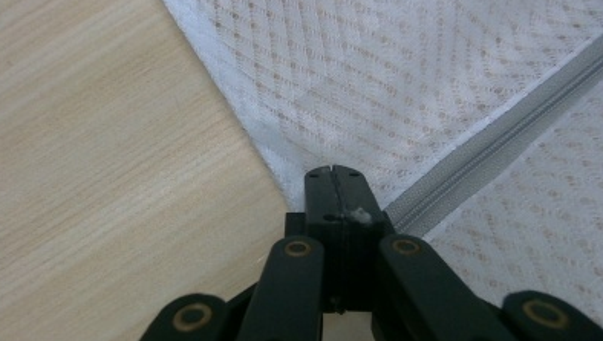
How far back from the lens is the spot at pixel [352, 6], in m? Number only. 0.122
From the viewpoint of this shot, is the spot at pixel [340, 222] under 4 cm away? Nope
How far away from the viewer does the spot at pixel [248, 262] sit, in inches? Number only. 4.4
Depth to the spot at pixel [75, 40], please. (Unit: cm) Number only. 12.2
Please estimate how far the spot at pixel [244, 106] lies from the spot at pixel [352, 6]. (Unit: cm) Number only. 5.5
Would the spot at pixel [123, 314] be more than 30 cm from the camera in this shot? Nope
